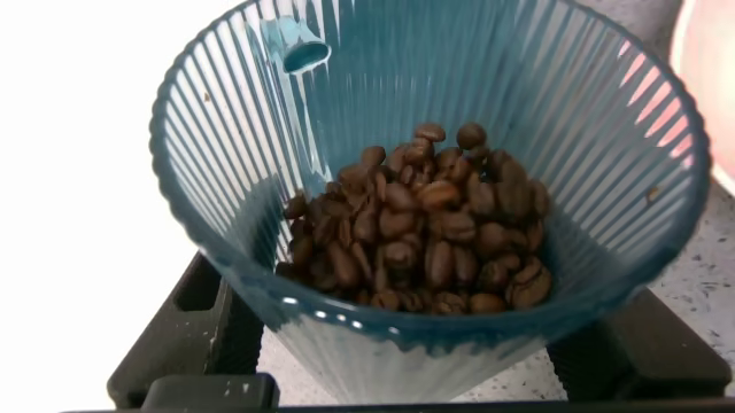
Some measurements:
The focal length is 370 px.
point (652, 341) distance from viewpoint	0.070 m
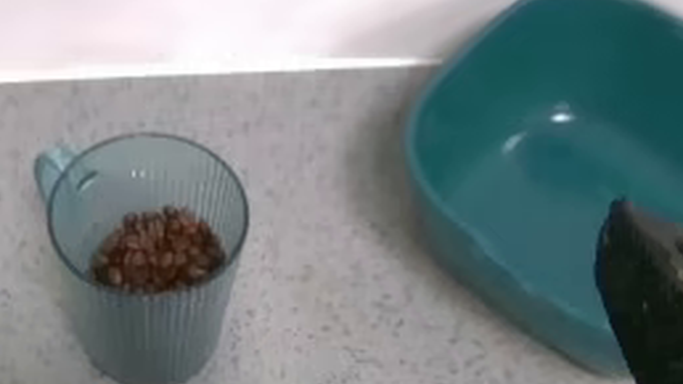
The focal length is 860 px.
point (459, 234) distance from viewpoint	0.412 m
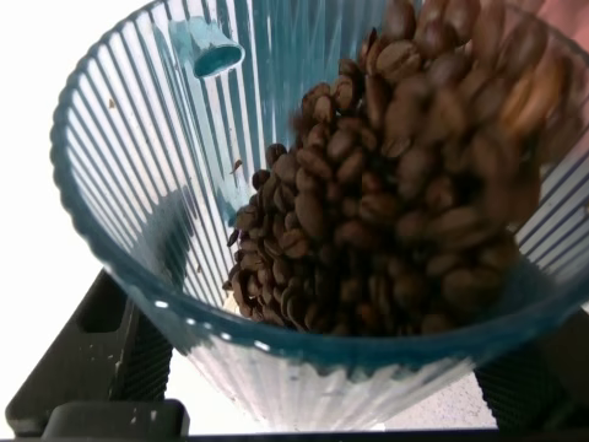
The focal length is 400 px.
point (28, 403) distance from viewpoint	0.063 m
